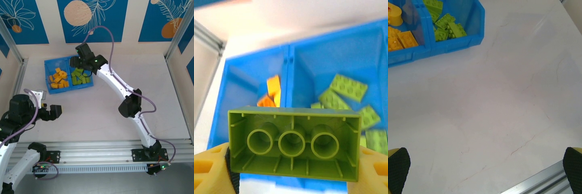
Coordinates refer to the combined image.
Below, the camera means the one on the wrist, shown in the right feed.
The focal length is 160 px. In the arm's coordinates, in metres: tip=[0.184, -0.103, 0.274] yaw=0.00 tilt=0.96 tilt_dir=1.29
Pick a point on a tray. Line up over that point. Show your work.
Tray: pixel (458, 40)
Where the gripper would land: (437, 168)
Error right in the image ~ 0.010 m
Error up in the image ~ 0.289 m
Image right, in the arm's axes = (cos(yaw), sin(yaw)) = (cos(0.00), sin(0.00)) = (1.000, 0.000)
Image up, in the arm's axes = (-sin(yaw), cos(yaw)) = (0.000, 1.000)
Move = error right * image right + error up * image up = 0.010 * (1.000, 0.000) + 0.289 * (0.000, 1.000) = (0.010, 0.289) m
Goal = tip + move = (0.184, -0.103) + (0.010, 0.289) = (0.194, 0.186) m
Length of the move = sqrt(0.010**2 + 0.289**2) = 0.289 m
Already lined up (within 0.02 m)? 0.289 >= 0.02, so no
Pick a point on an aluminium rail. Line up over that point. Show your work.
Aluminium rail: pixel (563, 181)
Where the gripper would land: (437, 168)
Error right in the image ~ 0.321 m
Error up in the image ~ -0.030 m
Image right, in the arm's axes = (cos(yaw), sin(yaw)) = (cos(0.00), sin(0.00)) = (1.000, 0.000)
Image up, in the arm's axes = (-sin(yaw), cos(yaw)) = (0.000, 1.000)
Move = error right * image right + error up * image up = 0.321 * (1.000, 0.000) + (-0.030) * (0.000, 1.000) = (0.321, -0.030) m
Goal = tip + move = (0.184, -0.103) + (0.321, -0.030) = (0.505, -0.133) m
Length of the move = sqrt(0.321**2 + (-0.030)**2) = 0.322 m
Already lined up (within 0.02 m)? 0.322 >= 0.02, so no
